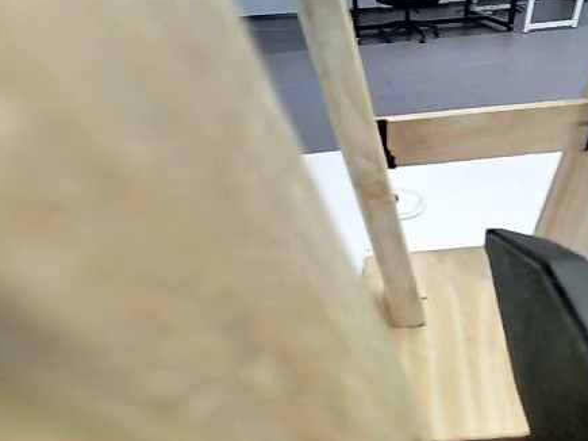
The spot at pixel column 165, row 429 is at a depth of 7 cm.
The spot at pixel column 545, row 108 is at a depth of 17 cm.
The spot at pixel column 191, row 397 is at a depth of 7 cm.
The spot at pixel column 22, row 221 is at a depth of 5 cm.
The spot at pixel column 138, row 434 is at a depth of 6 cm.
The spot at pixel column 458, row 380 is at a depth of 23 cm.
